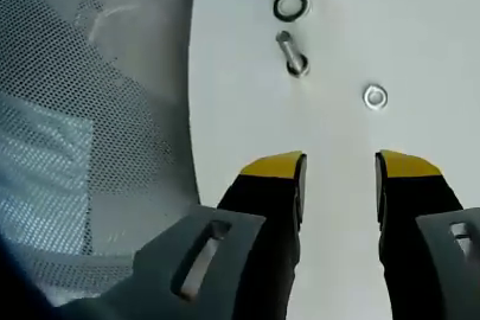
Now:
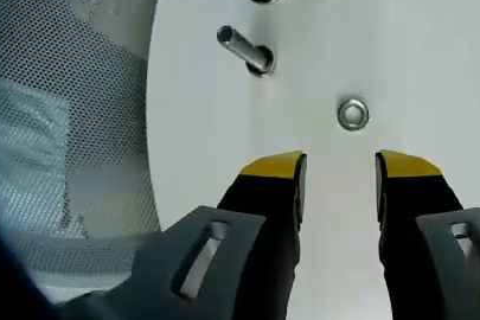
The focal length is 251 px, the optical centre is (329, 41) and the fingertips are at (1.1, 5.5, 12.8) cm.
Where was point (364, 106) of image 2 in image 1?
[384, 90]
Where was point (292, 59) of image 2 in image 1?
[321, 62]
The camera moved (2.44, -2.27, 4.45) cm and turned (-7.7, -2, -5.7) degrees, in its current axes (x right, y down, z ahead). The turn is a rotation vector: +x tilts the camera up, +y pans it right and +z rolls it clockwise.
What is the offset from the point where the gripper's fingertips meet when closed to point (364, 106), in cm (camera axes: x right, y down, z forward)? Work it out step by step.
Same point in image 1: (384, 90)
Lens distortion: small
Without the rotation = (384, 90) rotated by (7.7, 2, 5.7) degrees = (389, 62)
Disparity in y = 62 - 106 = -44 px
Pixels from centre = 62 - 41 = 21 px
Depth = (focal length × move down - pixels from centre × move ahead) / disparity = (251 × (-2.27) - 21 × 4.45) / (-44) = (-569.77 - 93.45) / (-44) = -663.22 / (-44) = 15.1 cm
Right of the camera = (x - centre x) × depth / focal length = (364 - 329) × 15.1 / 251 = 2.1 cm
Down from the camera = (y - centre y) × depth / focal length = (106 - 41) × 15.1 / 251 = 3.9 cm
Offset = (right, down, depth) - fingertips = (2.1, 3.9, 15.1) - (1.1, 5.5, 12.8) = (1.0, -1.6, 2.3) cm
Is that point where the fingertips would close? no
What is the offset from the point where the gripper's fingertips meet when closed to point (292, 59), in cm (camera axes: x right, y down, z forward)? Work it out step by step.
Same point in image 1: (321, 62)
Lens distortion: small
Without the rotation = (321, 62) rotated by (7.7, 2, 5.7) degrees = (329, 28)
Disparity in x = 329 - 292 = 37 px
Pixels from centre = 329 - 329 = 0 px
Depth = (focal length × move right - pixels from centre × move ahead) / disparity = (251 × 2.44 - 0 × 4.45) / 37 = (612.44 - 0) / 37 = 612.44 / 37 = 16.6 cm
Right of the camera = (x - centre x) × depth / focal length = (292 - 329) × 16.6 / 251 = -2.4 cm
Down from the camera = (y - centre y) × depth / focal length = (59 - 41) × 16.6 / 251 = 1.2 cm
Offset = (right, down, depth) - fingertips = (-2.4, 1.2, 16.6) - (1.1, 5.5, 12.8) = (-3.5, -4.3, 3.8) cm
Is that point where the fingertips would close? no
